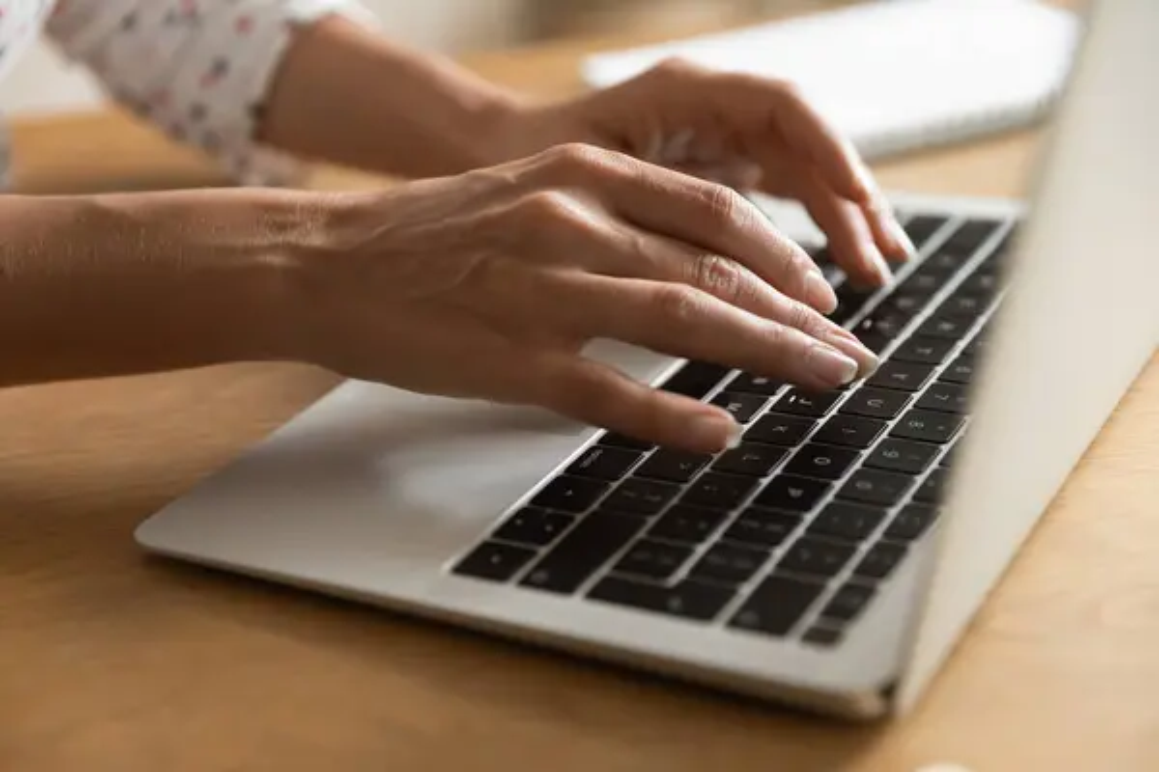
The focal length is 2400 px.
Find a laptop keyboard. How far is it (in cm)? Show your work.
Position in the image: (785, 469)
Edge pixels: (522, 589), (997, 300)
Span in pixels = sqrt((997 - 522)^2 + (589 - 300)^2) = 556 px
True span ≈ 17.0 cm
Distance from the camera = focal length * true span / span in pixels = 2400 * 17.0 / 556 = 73.4 cm
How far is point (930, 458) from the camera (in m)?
0.745
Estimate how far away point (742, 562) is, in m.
0.691
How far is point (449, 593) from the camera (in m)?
0.697
